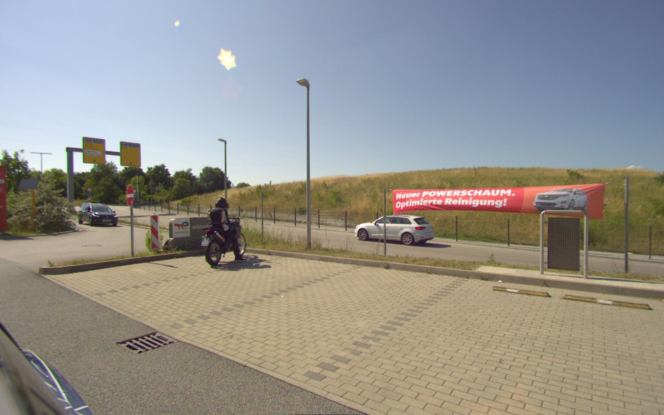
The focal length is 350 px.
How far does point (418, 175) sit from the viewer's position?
45502 mm

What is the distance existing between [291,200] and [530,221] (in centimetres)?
2714

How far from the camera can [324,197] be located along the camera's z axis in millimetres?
41349

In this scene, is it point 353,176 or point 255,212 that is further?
point 353,176

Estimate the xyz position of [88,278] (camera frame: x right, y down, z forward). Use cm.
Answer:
(-502, 148, 726)

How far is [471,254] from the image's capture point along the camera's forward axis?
14.1m

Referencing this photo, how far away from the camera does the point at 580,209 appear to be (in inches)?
287

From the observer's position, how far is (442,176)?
40.5 m

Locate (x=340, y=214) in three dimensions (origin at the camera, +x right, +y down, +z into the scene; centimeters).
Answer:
(134, 80, 3505)

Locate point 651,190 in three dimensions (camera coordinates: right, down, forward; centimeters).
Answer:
(2820, -132, 2997)

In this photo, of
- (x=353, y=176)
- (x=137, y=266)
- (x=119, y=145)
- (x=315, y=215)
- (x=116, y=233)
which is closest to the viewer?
(x=137, y=266)

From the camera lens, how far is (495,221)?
26210mm

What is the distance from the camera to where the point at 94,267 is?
822 centimetres

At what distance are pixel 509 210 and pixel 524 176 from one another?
1393 inches

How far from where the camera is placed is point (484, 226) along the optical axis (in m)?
25.9

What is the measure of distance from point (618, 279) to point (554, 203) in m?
2.13

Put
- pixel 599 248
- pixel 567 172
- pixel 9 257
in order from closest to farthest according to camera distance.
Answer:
pixel 9 257 < pixel 599 248 < pixel 567 172

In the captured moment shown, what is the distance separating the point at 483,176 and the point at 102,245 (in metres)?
36.0

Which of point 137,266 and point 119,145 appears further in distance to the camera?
point 119,145

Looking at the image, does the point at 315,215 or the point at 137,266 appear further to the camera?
the point at 315,215

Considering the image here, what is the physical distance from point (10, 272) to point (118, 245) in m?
7.95

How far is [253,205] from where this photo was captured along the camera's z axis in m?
46.6

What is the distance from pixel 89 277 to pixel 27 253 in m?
6.92
